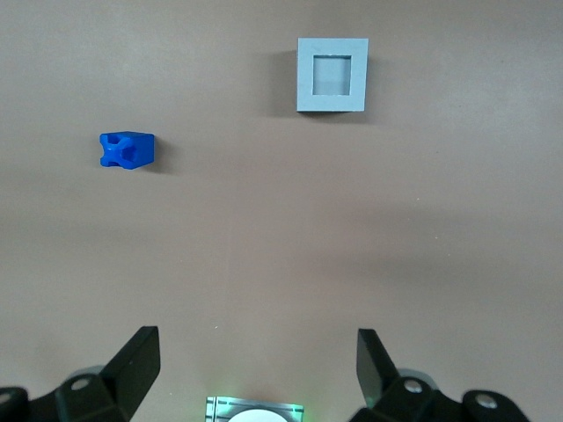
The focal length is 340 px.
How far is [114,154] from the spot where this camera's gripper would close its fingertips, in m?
0.402

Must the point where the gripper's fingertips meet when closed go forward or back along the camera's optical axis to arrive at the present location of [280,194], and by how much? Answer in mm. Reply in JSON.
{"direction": "forward", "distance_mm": 413}

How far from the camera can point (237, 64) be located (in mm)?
513

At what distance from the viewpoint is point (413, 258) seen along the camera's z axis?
60.2cm

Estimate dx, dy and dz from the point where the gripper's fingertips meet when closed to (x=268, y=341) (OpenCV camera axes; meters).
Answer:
(-0.022, 0.194, 0.488)

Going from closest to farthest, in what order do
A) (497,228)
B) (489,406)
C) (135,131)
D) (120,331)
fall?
(489,406) → (135,131) → (497,228) → (120,331)

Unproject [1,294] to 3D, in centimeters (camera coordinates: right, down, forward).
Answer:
(-51.6, 15.0, 61.0)

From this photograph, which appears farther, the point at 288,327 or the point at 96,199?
the point at 288,327

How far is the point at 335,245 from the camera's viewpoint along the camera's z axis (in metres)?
0.593

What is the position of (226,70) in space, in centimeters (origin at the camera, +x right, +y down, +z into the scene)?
(-9.0, -21.5, 51.5)

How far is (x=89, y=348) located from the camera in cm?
64.3

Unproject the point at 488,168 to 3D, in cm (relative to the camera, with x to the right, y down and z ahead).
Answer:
(33.8, -7.2, 56.0)

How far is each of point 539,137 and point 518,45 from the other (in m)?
0.150

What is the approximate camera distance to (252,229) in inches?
22.96

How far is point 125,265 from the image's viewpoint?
599mm

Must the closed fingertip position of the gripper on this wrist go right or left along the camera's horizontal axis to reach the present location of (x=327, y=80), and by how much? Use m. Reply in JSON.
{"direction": "right", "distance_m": 0.067}

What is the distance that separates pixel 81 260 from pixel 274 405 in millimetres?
466

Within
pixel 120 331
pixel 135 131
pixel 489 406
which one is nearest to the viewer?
pixel 489 406

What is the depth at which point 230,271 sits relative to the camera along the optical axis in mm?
604

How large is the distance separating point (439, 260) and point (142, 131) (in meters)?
0.550

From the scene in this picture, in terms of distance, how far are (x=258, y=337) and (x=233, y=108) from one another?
416mm

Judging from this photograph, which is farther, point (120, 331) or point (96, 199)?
point (120, 331)

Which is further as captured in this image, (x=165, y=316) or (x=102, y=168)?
(x=165, y=316)

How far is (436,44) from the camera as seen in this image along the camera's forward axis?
50.9 centimetres

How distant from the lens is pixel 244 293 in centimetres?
61.5

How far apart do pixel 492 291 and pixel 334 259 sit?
0.302 meters

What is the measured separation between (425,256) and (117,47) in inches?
23.83
